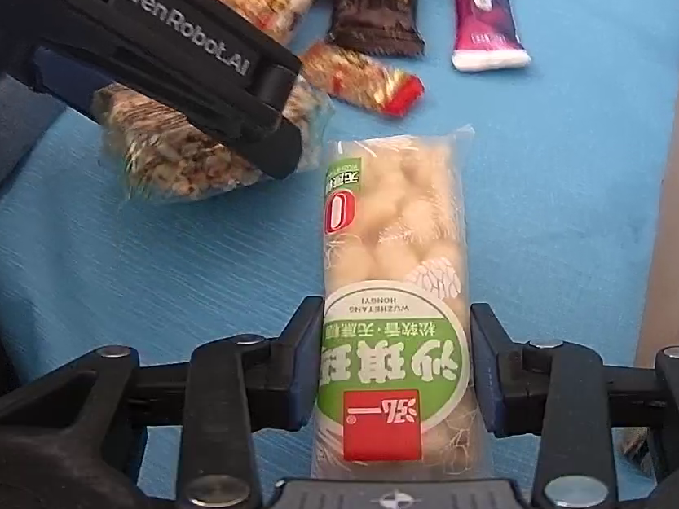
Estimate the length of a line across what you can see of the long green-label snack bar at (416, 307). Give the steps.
Physical span: about 3.2 cm
Opposite edges: (324, 309), (469, 307)
Span in pixels = sqrt((469 - 324)^2 + (309 - 307)^2) = 145 px
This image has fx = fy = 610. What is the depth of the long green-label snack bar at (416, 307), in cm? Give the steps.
Depth = focal length * physical span / span in pixels = 610 * 3.2 / 145 = 13.5 cm
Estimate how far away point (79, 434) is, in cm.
6.4
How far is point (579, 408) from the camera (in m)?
0.075
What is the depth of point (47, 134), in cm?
26.6
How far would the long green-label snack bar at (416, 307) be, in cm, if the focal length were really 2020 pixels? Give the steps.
Depth = focal length * physical span / span in pixels = 2020 * 3.2 / 145 = 44.6 cm
